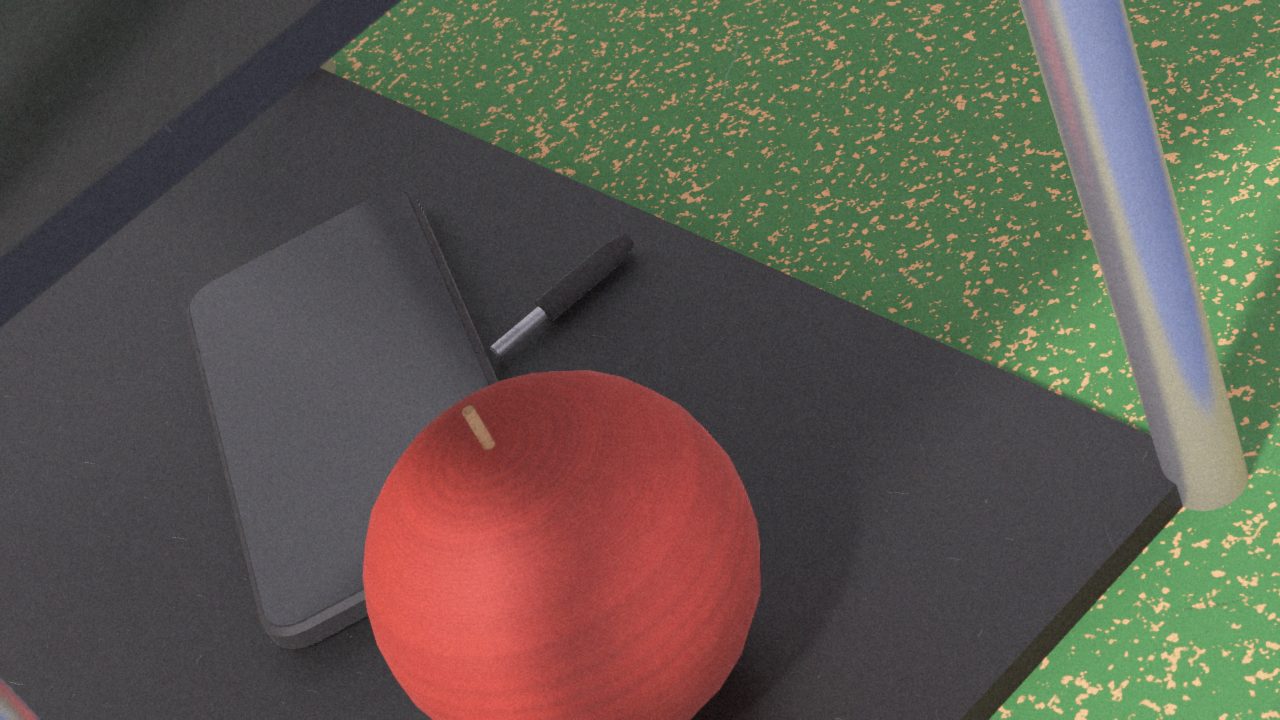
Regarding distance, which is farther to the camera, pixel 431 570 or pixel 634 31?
pixel 634 31

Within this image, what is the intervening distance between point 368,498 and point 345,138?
0.580 feet

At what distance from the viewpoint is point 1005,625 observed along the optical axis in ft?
1.404

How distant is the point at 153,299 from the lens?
2.076 feet

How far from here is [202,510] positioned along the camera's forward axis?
551 mm

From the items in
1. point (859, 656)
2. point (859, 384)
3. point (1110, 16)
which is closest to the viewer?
point (1110, 16)

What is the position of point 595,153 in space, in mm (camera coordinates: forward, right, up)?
(614, -13, 61)

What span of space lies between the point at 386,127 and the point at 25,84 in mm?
373

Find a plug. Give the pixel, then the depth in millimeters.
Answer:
(567, 291), 551 millimeters

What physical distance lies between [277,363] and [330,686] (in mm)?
116

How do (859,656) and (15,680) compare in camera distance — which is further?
(15,680)

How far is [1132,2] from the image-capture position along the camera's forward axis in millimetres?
571

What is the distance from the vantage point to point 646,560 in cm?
39.5

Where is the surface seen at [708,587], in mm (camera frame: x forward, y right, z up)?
(404, 13, -44)

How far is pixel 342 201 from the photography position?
2.075 feet

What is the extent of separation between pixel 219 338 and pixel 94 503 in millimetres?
58

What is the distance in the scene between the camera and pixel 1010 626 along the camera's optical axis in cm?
42.7

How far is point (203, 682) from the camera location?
504 mm
